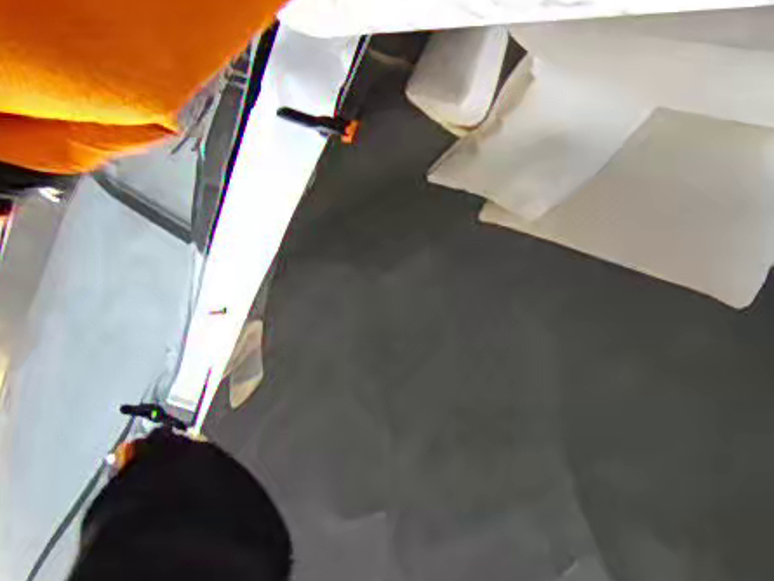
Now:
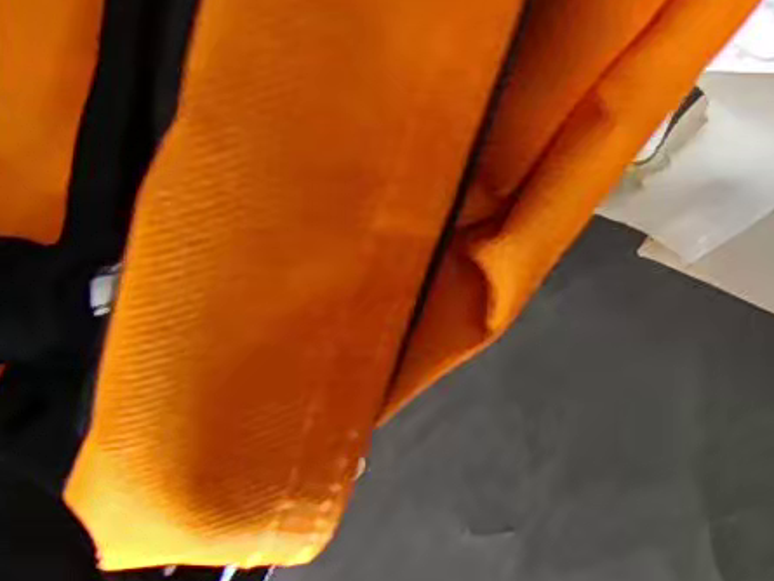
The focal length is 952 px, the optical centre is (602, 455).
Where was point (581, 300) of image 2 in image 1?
[429, 272]
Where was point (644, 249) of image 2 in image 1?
[484, 213]
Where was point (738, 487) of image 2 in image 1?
[597, 438]
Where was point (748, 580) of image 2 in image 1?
[615, 527]
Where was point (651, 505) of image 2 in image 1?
[515, 467]
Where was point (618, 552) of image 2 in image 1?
[487, 518]
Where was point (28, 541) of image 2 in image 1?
on the gripper
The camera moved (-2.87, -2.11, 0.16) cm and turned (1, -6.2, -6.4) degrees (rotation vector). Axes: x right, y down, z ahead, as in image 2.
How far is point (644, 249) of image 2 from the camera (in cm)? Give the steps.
Match in image 1: (484, 213)
Lens distortion: small
With the camera's turn undone = (484, 213) rotated by (-1, 6.2, 6.4) degrees = (614, 226)
Parallax in x = 614 − 644 = -30 px
Pixels from centre = 614 − 602 = 12 px
Depth = (focal length × move right − pixels from centre × move ahead) / parallax = (952 × (-2.87) − 12 × 0.16) / (-30) = (-2732.24 − 1.92) / (-30) = -2734.16 / (-30) = 91.1 cm
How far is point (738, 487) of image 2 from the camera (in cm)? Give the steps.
Match in image 1: (597, 438)
Lens distortion: small
With the camera's turn undone = (597, 438) rotated by (-1, 6.2, 6.4) degrees = (701, 460)
Parallax in x = 701 − 738 = -37 px
Pixels from centre = 701 − 602 = 99 px
Depth = (focal length × move right − pixels from centre × move ahead) / parallax = (952 × (-2.87) − 99 × 0.16) / (-37) = (-2732.24 − 15.84) / (-37) = -2748.08 / (-37) = 74.3 cm
